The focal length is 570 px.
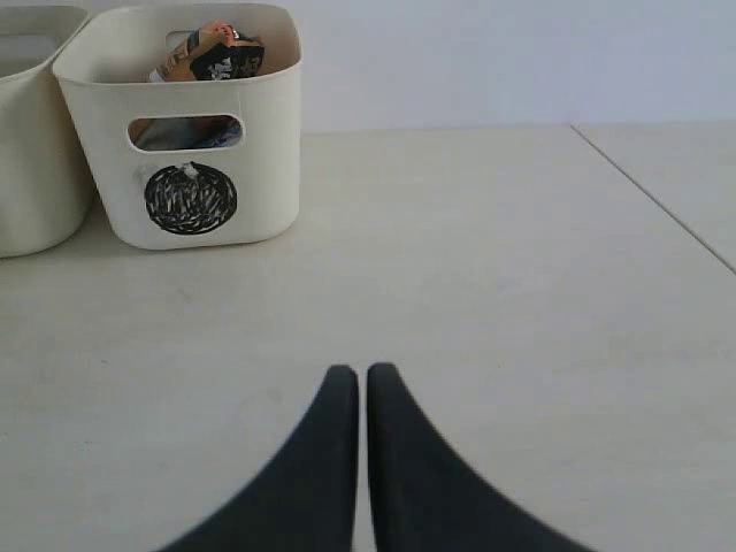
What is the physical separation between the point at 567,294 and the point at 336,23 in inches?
14.58

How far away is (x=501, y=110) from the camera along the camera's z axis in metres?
0.68

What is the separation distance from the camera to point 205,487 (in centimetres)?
29.7

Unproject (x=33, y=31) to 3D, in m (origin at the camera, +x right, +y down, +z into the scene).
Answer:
(-0.333, -0.222, 0.573)

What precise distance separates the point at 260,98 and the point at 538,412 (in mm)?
275

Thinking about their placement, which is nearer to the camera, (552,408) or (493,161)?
(552,408)

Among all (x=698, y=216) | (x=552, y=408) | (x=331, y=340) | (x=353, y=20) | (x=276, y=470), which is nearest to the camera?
(x=276, y=470)

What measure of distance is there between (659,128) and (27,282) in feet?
2.25

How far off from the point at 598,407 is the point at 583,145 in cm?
39.2

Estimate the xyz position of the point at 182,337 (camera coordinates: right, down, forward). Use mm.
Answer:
(-125, 57, 386)

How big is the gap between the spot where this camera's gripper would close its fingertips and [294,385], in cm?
24.2

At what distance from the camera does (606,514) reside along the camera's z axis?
289 millimetres

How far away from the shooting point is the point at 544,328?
39.9cm

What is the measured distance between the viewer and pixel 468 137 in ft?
2.18

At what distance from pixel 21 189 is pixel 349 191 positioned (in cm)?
27.3

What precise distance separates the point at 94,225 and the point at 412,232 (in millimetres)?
276

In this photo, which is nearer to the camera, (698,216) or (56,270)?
(56,270)

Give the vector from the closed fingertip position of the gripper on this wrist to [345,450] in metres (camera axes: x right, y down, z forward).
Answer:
(-0.003, -0.003, -0.037)

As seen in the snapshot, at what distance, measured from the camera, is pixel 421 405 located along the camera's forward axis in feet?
1.12

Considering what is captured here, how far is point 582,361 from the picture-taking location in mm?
374

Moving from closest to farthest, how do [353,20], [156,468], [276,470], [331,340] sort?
[276,470], [156,468], [331,340], [353,20]

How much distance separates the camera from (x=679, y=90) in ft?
2.25

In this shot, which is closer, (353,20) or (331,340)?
(331,340)

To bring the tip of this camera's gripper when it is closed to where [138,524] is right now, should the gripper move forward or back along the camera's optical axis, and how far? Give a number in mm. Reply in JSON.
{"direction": "forward", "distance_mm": 160}

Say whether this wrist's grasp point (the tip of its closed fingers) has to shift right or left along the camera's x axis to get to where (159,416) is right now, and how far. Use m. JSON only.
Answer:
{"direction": "left", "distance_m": 0.120}

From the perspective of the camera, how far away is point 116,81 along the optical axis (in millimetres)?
541

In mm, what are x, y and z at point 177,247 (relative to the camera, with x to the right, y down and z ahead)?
(-154, -4, 462)
